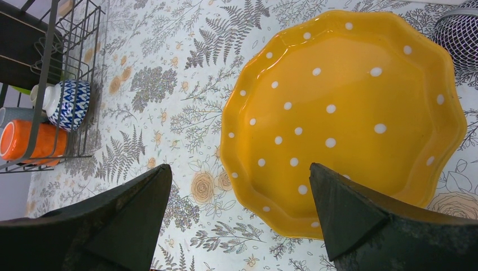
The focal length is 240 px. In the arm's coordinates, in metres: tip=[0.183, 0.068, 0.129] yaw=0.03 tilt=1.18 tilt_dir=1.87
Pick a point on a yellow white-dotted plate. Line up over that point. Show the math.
Yellow white-dotted plate: pixel (344, 103)
Spot straight below the gripper: (291, 176)
Gap right in the image ≈ 0.050 m
Gap up in the image ≈ 0.059 m
Image right, in the arm's axes = (cos(yaw), sin(yaw)) = (cos(0.03), sin(0.03)) = (1.000, 0.030)
Image up, in the arm's axes = (-sin(yaw), cos(yaw)) = (-0.030, 1.000)
Move = gap right × image right + gap up × image up = 0.050 × (1.000, 0.030) + 0.059 × (-0.030, 1.000) = (0.048, 0.060) m
New position = tip + move = (0.183, 0.068) + (0.048, 0.060) = (0.231, 0.128) m
Distance to move = √(0.048² + 0.060²) = 0.077 m
Already lined up (within 0.02 m)? 0.077 ≥ 0.02, so no
